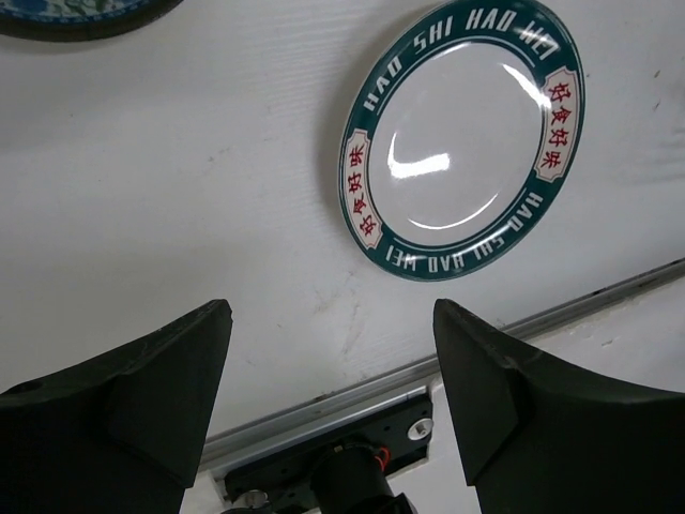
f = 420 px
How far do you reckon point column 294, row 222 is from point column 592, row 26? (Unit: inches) 9.0
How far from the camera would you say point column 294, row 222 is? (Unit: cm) 25.6
